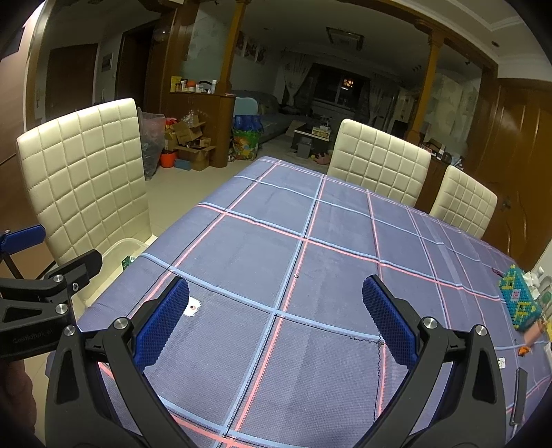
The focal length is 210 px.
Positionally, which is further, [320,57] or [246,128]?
[320,57]

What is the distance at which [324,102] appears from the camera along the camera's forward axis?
5113mm

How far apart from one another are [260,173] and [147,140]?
1.89 meters

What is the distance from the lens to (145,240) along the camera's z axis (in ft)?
2.22

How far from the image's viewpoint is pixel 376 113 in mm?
4604

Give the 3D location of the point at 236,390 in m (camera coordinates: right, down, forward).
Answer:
(-0.039, 0.168, 0.158)

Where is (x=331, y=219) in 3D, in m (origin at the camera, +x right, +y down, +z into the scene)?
(0.122, -0.004, 0.453)

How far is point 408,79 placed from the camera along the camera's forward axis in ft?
11.30

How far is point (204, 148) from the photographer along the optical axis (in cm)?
216.1

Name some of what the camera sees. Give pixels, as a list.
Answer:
- beaded turquoise box (517, 299)
- tag (191, 307)

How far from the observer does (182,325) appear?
20.6cm

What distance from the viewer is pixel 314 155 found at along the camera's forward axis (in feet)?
10.89

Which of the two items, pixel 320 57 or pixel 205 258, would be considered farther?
pixel 320 57

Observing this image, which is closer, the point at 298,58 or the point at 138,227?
the point at 138,227

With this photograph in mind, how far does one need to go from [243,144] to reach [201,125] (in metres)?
0.62

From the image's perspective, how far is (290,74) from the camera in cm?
480.7

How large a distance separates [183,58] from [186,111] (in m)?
0.78

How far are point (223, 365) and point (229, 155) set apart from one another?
8.828ft
